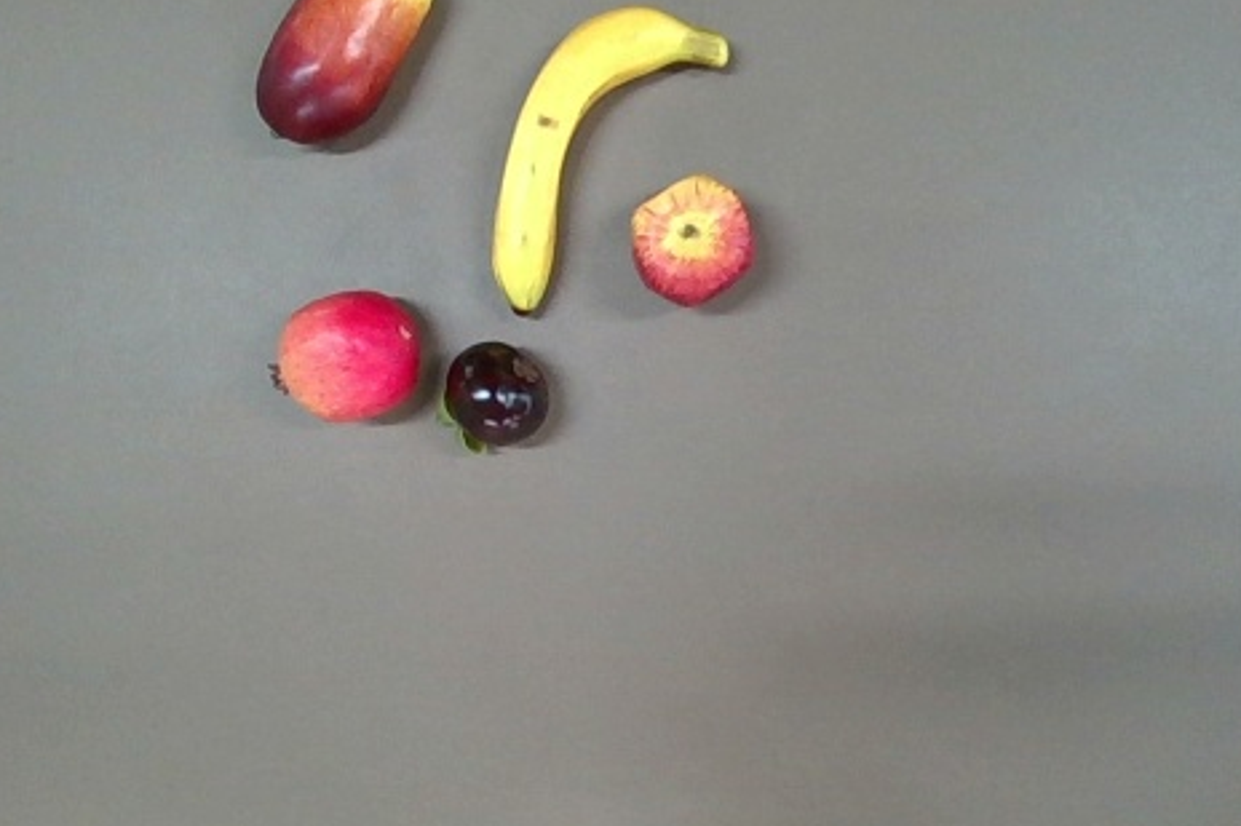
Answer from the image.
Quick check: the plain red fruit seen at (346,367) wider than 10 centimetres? no
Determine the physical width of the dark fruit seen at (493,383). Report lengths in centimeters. 5.8 centimetres
